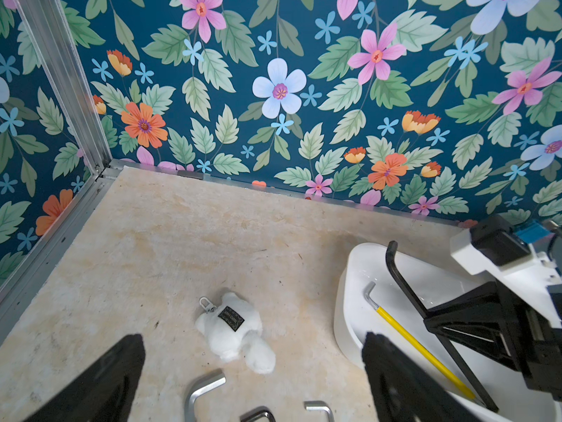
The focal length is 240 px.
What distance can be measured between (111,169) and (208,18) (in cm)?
33.5

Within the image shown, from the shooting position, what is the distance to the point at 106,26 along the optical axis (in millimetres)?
330

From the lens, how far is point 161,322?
296mm

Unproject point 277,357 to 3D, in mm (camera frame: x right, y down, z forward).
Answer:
(-6, 178, 306)

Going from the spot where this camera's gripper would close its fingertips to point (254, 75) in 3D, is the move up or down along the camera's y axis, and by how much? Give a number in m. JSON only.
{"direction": "up", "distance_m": 0.256}

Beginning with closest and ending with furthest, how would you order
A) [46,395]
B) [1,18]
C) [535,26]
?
[46,395] → [1,18] → [535,26]

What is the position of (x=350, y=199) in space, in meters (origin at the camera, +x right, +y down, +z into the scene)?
(0.152, -0.024, 0.549)

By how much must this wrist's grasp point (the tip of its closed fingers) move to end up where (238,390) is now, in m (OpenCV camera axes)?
(-0.042, 0.147, 0.178)

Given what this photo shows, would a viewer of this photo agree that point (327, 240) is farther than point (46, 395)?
Yes

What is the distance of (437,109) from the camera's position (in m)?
0.421

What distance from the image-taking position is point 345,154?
47.4 cm

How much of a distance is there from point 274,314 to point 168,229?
220 millimetres

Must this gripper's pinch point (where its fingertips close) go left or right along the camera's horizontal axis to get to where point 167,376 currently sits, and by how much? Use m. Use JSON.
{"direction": "left", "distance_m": 0.124}

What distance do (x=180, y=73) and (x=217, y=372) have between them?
0.417 m

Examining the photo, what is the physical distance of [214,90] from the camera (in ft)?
1.291

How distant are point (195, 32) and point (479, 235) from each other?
418 mm

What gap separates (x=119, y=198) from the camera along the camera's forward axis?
407mm

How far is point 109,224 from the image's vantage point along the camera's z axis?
1.209 feet

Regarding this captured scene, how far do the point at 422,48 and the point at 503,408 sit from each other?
0.446 m

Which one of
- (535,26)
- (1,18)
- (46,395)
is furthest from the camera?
(535,26)

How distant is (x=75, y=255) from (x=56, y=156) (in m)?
0.184

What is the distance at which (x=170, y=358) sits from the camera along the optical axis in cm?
27.4

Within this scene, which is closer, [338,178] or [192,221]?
[192,221]

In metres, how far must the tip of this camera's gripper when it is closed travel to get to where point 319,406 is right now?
0.255

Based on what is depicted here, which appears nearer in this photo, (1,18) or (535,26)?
(1,18)

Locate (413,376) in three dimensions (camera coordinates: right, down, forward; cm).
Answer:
(4.0, 4.7, 7.5)

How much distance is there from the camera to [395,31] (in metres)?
0.347
